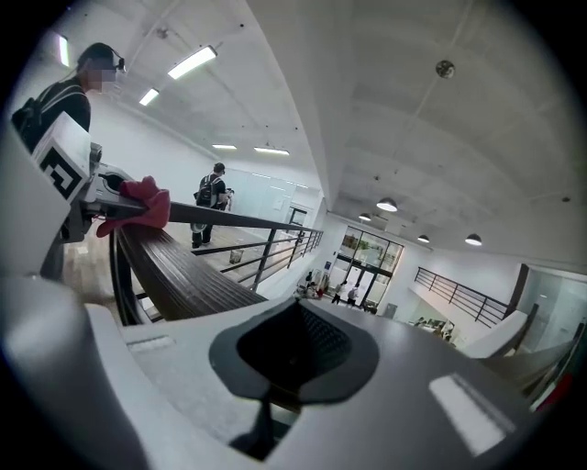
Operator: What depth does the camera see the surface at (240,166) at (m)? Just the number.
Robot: 5.32
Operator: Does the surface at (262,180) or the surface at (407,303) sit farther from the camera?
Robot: surface at (407,303)
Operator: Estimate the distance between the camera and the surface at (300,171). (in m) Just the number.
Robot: 4.81
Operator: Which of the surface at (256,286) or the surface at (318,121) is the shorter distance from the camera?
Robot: surface at (318,121)
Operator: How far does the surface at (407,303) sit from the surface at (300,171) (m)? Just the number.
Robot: 8.95
